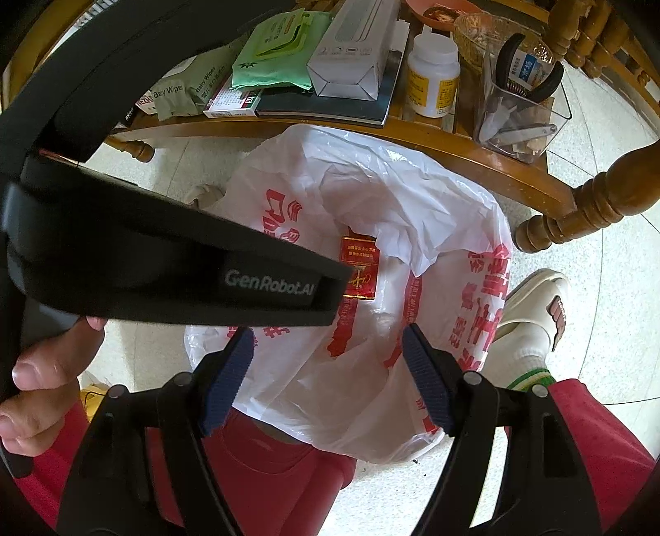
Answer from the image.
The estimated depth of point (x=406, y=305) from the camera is 13.4 inches.
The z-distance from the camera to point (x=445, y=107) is 7.8 inches.
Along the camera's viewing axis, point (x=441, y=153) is 8.5 inches out.
